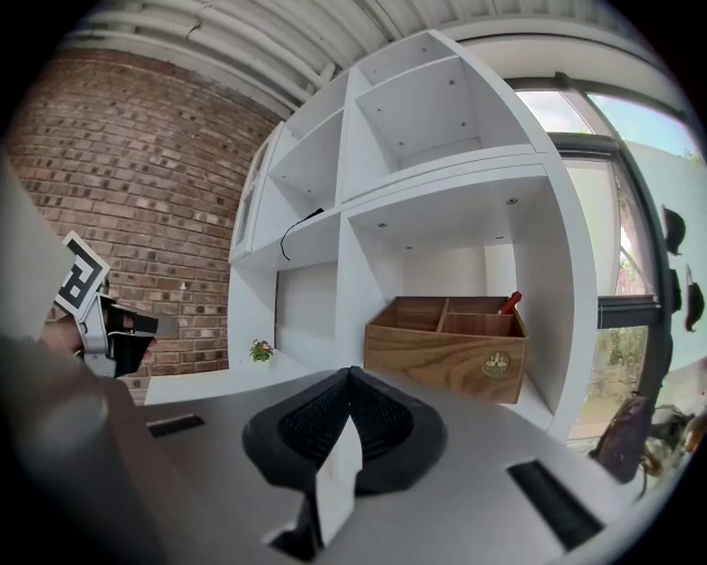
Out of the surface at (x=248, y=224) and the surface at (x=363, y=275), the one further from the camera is the surface at (x=248, y=224).
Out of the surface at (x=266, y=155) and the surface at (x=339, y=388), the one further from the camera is the surface at (x=266, y=155).
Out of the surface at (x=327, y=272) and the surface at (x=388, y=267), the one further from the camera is the surface at (x=327, y=272).
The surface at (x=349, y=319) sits 23.7 centimeters from the camera.
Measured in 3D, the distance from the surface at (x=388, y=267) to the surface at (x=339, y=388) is 26.6 centimeters.
